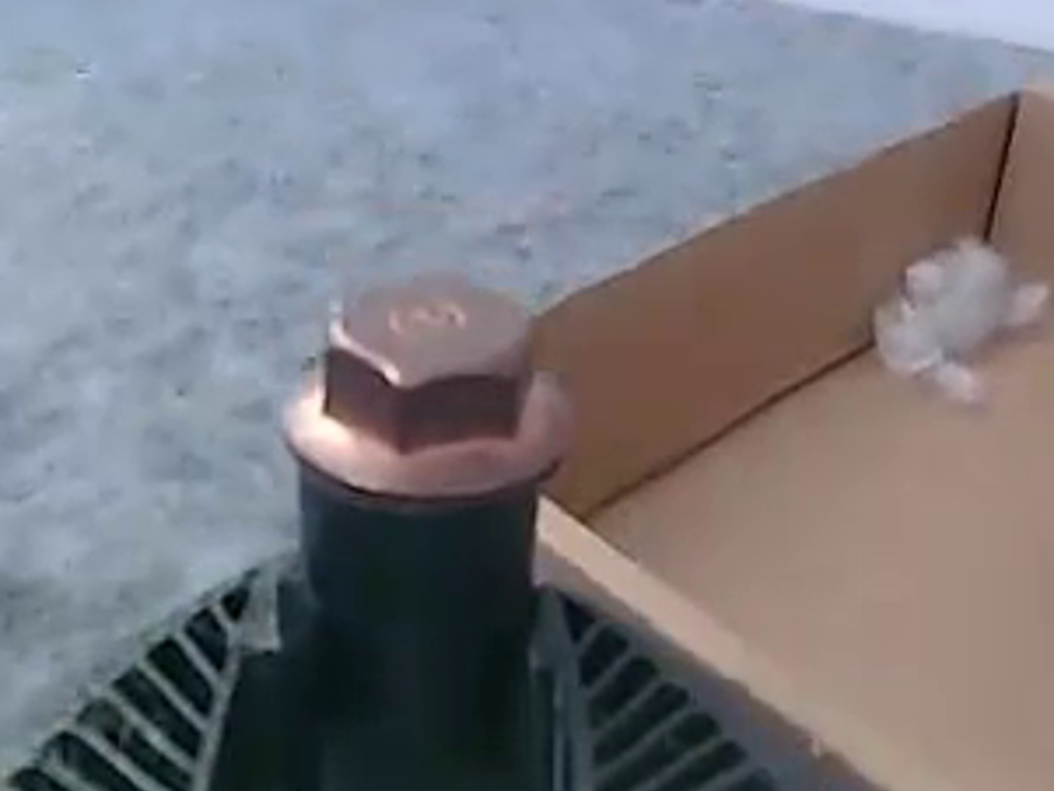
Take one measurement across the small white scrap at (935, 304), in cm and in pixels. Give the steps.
Real size ≈ 1.9 cm
Endpoints: (903, 280), (990, 345)
Apparent size = √((990 − 903)² + (345 − 280)²) = 109 px
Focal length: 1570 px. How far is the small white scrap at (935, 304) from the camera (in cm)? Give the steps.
Depth = focal length × real size / apparent size = 1570 × 1.9 / 109 = 27.4 cm
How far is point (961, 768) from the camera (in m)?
0.194
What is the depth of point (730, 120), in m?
0.383
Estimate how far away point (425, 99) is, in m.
0.391
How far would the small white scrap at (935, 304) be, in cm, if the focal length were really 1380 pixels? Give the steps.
Depth = focal length × real size / apparent size = 1380 × 1.9 / 109 = 24.1 cm
